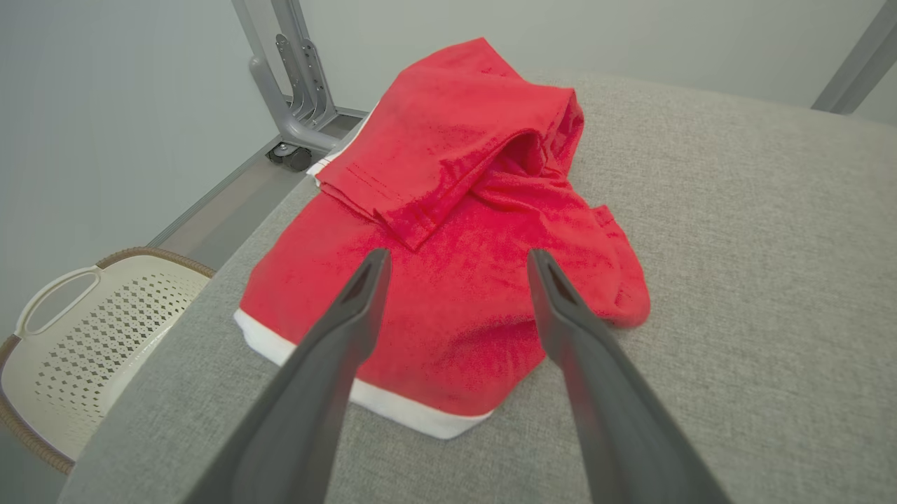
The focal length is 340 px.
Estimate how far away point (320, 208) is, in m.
0.195
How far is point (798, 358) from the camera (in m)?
0.140
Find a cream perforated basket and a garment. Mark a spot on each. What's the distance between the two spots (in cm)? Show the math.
Cream perforated basket: at (70, 361), depth ≈ 44.6 cm
Garment: at (446, 190), depth ≈ 16.8 cm
Offset across the image ≈ 56.1 cm
Depth offset = 44.6 − 16.8 = 27.8 cm
Distance = √(offset across the image² + depth offset²) = √(56.1² + 27.8²) = 62.6 cm
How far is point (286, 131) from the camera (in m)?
0.756
